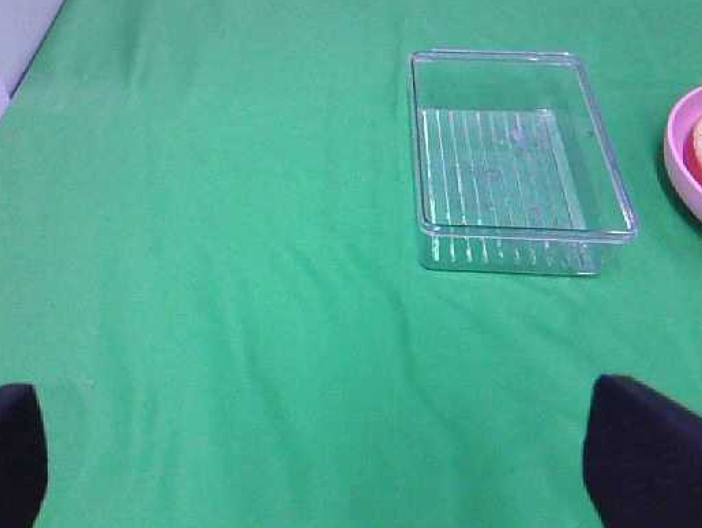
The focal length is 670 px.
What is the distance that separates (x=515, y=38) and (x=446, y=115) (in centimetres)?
13.9

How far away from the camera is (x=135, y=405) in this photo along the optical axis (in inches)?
15.27

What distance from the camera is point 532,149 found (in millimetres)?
544

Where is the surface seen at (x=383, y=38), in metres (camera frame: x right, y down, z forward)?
(0.031, -0.212, 0.635)

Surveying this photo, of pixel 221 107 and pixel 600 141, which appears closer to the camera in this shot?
pixel 600 141

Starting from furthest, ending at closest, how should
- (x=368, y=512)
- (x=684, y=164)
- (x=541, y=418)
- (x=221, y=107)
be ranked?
1. (x=221, y=107)
2. (x=684, y=164)
3. (x=541, y=418)
4. (x=368, y=512)

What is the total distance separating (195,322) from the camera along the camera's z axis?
42.5cm

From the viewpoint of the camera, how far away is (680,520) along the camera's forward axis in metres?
0.098

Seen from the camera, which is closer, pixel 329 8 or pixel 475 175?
pixel 475 175

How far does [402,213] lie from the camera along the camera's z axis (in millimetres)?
494

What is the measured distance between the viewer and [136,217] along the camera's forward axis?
479mm

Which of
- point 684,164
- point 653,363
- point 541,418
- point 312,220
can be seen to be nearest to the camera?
point 541,418

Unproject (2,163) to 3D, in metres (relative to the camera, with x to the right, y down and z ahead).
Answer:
(-0.269, -0.078, 0.507)

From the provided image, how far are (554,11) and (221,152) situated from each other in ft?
1.226

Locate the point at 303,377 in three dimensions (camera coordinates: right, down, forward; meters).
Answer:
(-0.029, 0.068, 0.405)

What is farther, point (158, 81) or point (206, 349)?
point (158, 81)

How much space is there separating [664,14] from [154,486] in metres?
0.637

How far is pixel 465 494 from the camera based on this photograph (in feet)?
1.206

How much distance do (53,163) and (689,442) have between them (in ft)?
1.665

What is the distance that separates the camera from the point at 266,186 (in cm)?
50.5

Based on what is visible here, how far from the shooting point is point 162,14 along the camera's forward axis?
645 mm

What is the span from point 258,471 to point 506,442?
0.139 m

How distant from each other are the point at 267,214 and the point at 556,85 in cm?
26.1
